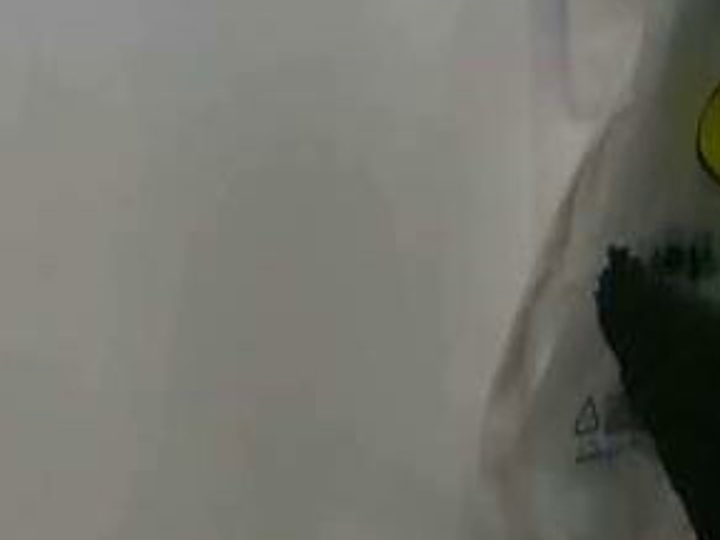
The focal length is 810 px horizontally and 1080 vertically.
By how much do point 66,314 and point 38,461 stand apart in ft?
0.226

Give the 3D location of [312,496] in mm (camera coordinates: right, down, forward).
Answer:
(-28, 99, 474)

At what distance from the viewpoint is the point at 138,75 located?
0.415 metres

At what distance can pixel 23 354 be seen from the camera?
43.0 centimetres

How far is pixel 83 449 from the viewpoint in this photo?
44.6 centimetres

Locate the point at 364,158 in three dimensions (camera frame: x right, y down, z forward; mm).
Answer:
(1, -45, 444)

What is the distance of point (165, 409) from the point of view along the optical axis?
1.475 ft

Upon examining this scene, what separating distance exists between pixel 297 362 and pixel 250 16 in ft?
0.475

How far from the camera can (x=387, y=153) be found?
44.6 cm

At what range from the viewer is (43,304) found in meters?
0.427

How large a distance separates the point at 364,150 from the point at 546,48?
0.337 ft

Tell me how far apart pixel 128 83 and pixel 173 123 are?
0.028m

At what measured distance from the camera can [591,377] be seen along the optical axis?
44.7 centimetres

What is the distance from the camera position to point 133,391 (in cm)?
44.5

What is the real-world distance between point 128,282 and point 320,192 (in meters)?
0.111

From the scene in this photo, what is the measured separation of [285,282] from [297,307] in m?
0.013

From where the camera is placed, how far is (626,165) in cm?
38.4

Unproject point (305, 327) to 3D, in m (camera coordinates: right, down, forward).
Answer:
(-0.032, 0.024, 0.456)
